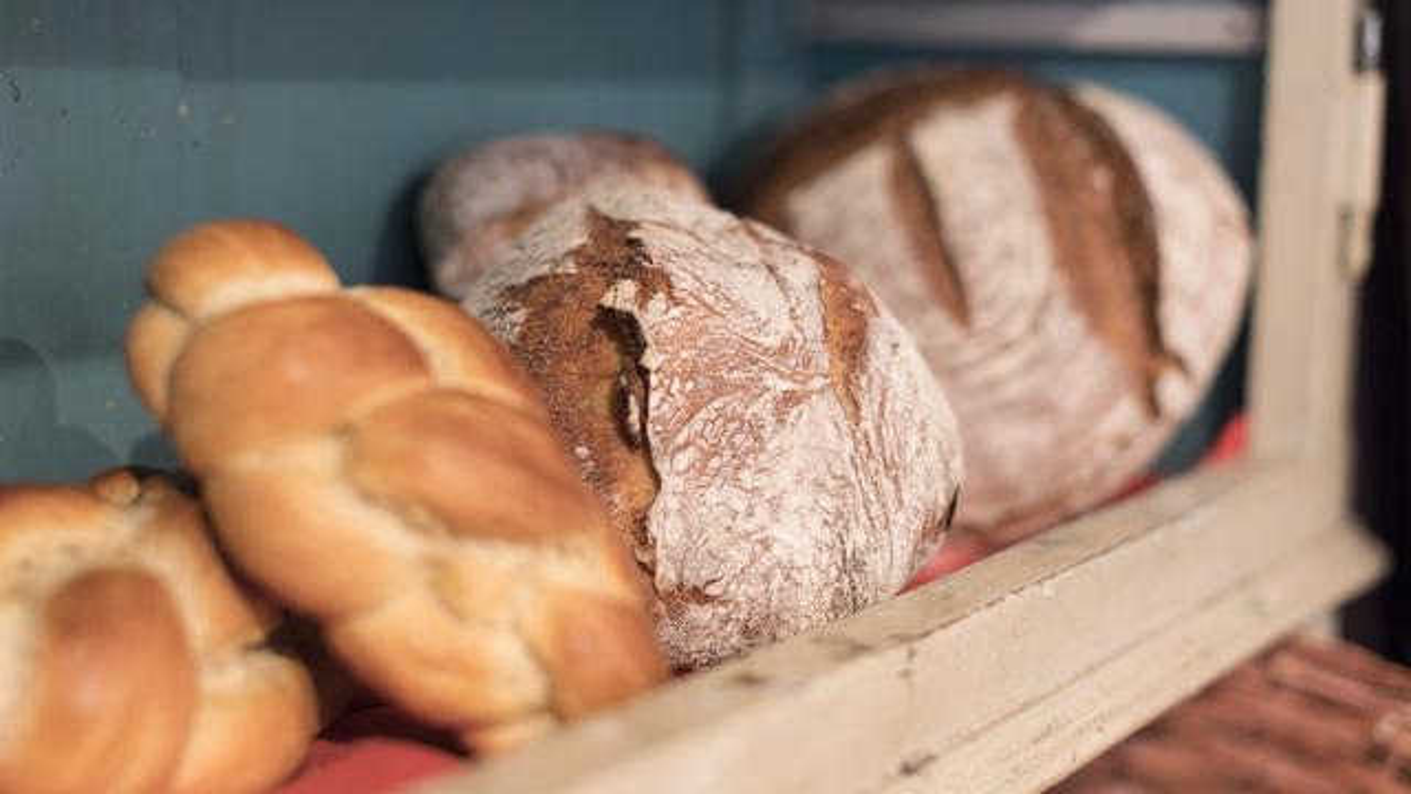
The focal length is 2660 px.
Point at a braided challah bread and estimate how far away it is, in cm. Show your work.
Position in the image: (389, 486)
Endpoints: (164, 252), (605, 702)
Apparent size = √((605 − 164)² + (702 − 252)²) = 630 px
True size ≈ 25.0 cm
Distance from the camera = focal length × true size ÷ apparent size = 2660 × 25.0 ÷ 630 = 105.6 cm
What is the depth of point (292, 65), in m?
1.460
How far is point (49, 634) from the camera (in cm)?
104.3
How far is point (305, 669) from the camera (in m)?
1.133
